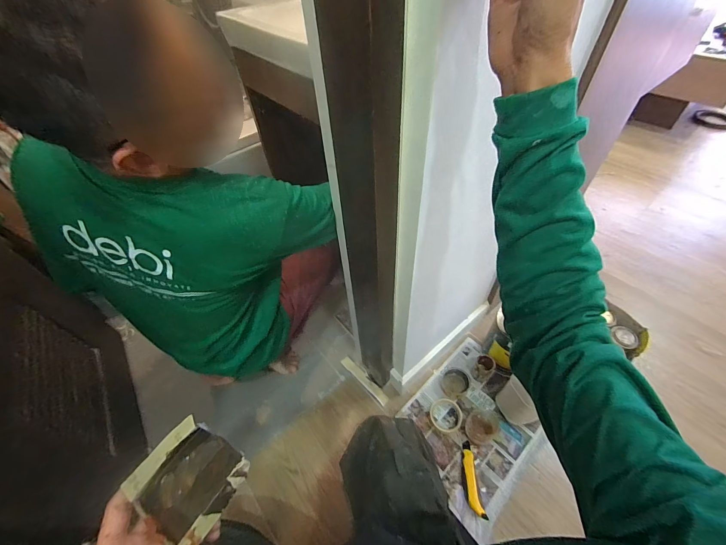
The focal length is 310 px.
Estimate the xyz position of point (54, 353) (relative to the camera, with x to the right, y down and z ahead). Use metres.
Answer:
(-0.771, 0.202, 0.780)

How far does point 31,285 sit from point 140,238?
0.63 m

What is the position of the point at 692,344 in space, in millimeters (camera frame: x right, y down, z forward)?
(1098, 239, 1041)

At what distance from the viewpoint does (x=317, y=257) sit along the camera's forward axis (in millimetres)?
893

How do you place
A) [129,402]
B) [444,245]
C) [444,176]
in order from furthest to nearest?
[129,402] → [444,245] → [444,176]

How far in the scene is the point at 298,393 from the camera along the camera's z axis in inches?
40.13

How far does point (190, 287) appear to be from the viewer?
0.54 meters

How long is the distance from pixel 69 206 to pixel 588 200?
192.5 centimetres

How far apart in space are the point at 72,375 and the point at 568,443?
1055mm

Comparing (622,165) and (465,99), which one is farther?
(622,165)

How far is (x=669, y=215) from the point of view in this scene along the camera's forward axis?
1460 mm

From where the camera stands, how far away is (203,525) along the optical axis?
26.9cm

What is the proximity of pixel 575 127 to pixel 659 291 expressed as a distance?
130.3 cm

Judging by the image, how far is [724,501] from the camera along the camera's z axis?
0.19 m

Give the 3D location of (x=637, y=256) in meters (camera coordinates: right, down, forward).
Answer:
(1.190, -0.070, 1.355)

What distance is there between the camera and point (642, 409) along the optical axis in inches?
9.31

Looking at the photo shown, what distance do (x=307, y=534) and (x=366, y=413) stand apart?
0.32 m

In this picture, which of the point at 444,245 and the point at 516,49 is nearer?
the point at 516,49

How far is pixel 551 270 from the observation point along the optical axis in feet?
0.99

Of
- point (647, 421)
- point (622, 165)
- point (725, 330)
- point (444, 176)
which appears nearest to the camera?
point (647, 421)

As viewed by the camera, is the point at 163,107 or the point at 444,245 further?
the point at 444,245

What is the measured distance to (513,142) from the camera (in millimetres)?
283

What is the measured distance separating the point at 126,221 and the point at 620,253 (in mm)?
1750
